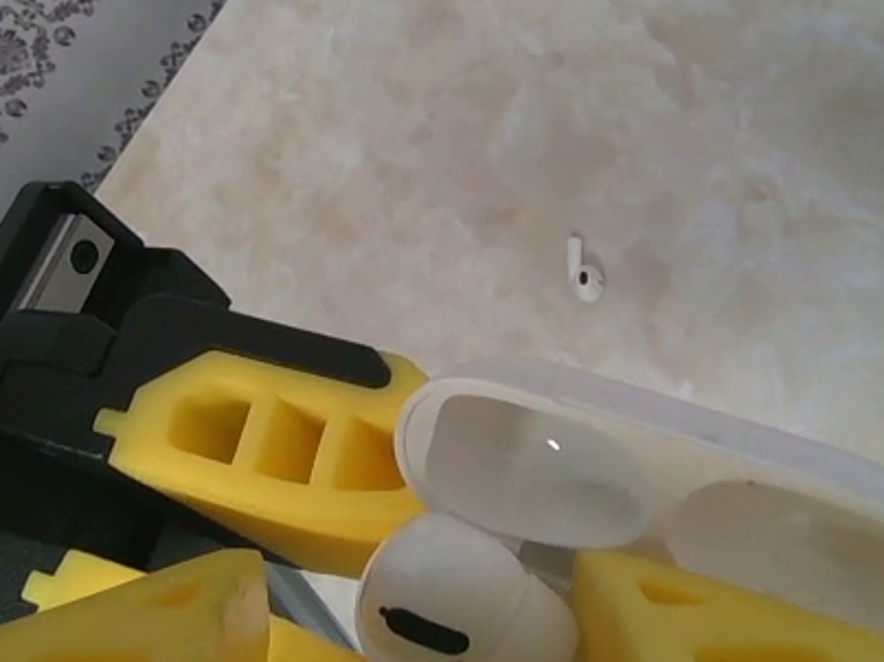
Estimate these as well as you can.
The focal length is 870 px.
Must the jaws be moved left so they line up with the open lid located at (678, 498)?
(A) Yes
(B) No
B
